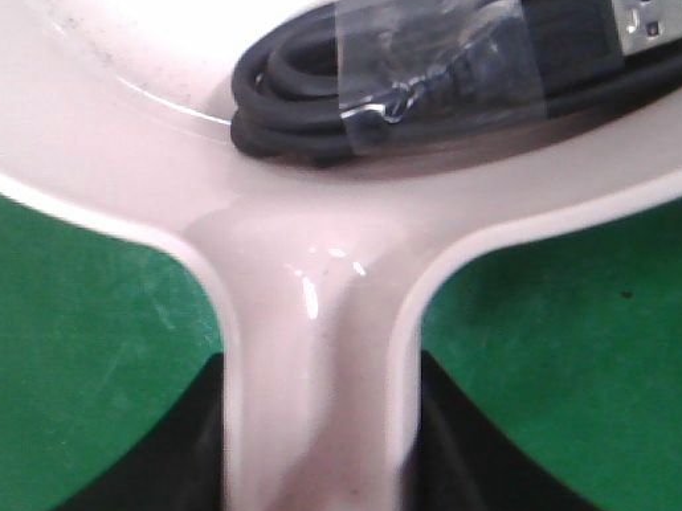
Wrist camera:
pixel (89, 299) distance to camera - 21 centimetres
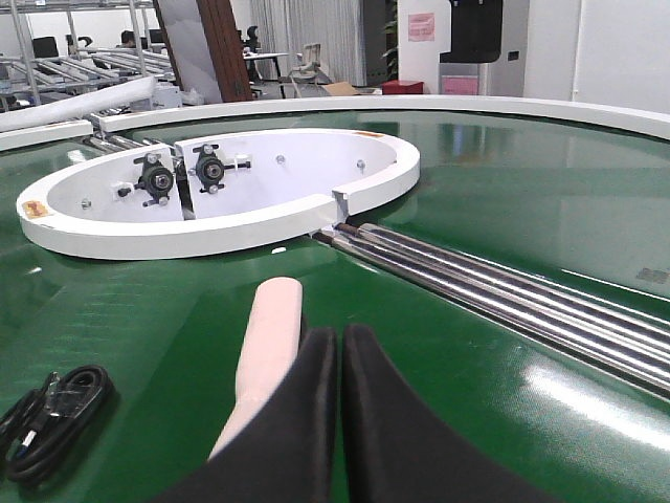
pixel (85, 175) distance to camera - 91 centimetres
